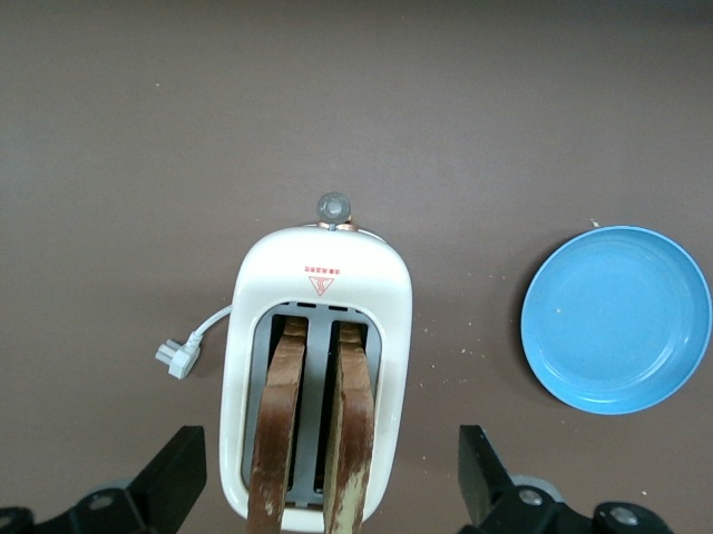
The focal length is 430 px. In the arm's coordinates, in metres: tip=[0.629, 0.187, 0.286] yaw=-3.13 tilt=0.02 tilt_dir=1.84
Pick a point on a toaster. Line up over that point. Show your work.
Toaster: pixel (318, 367)
Spot straight below the gripper: (344, 337)
Gap right in the image ≈ -0.019 m
Gap up in the image ≈ -0.020 m
Image right, in the arm's axes = (cos(yaw), sin(yaw)) = (cos(-3.13), sin(-3.13)) = (-1.000, -0.012)
Image up, in the arm's axes = (-sin(yaw), cos(yaw)) = (0.012, -1.000)
Move = gap right * image right + gap up * image up = -0.019 * (-1.000, -0.012) + (-0.020) * (0.012, -1.000) = (0.019, 0.020) m
Goal = tip + move = (0.629, 0.187) + (0.019, 0.020) = (0.648, 0.207) m
Length of the move = sqrt(0.019^2 + 0.020^2) = 0.028 m
Lined up to begin with (within 0.02 m)? 0.028 >= 0.02, so no
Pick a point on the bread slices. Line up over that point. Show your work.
Bread slices: pixel (352, 432)
Spot straight below the gripper: (344, 337)
Gap right in the image ≈ 0.006 m
Gap up in the image ≈ -0.024 m
Image right, in the arm's axes = (cos(yaw), sin(yaw)) = (cos(-3.13), sin(-3.13)) = (-1.000, -0.012)
Image up, in the arm's axes = (-sin(yaw), cos(yaw)) = (0.012, -1.000)
Move = gap right * image right + gap up * image up = 0.006 * (-1.000, -0.012) + (-0.024) * (0.012, -1.000) = (-0.006, 0.024) m
Goal = tip + move = (0.629, 0.187) + (-0.006, 0.024) = (0.623, 0.211) m
Length of the move = sqrt((-0.006)^2 + 0.024^2) = 0.025 m
Lined up to begin with (within 0.02 m)? 0.025 >= 0.02, so no
